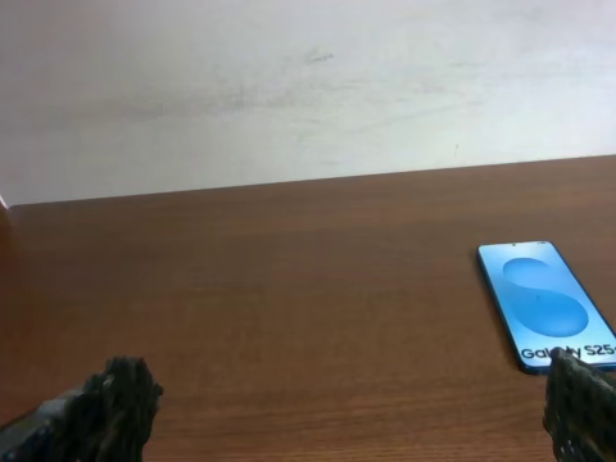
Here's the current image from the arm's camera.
Along the approach vector, what's the offset from the TCP to the phone seen at (552, 318) in cm?
Estimated 19.3 centimeters.
The phone seen at (552, 318): left or right of the hand?
Right.
